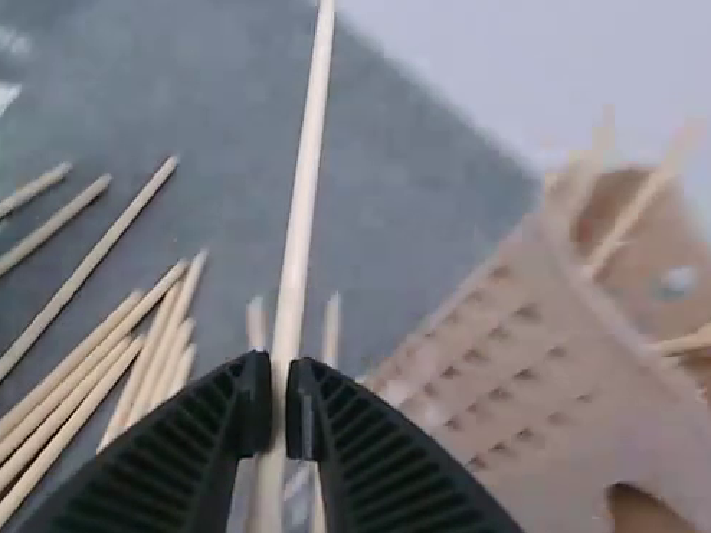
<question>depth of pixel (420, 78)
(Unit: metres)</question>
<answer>Roughly 0.479 metres from the viewpoint.</answer>
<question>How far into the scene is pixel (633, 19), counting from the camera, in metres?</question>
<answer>Around 0.421 metres.</answer>
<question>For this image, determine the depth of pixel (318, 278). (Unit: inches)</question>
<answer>The depth is 13.2 inches.</answer>
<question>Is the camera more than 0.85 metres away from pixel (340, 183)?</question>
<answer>No.</answer>
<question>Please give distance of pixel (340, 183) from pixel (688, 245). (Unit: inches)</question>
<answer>Around 7.8 inches.</answer>
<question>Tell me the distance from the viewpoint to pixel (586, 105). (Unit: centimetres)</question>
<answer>46.5 centimetres, roughly.</answer>
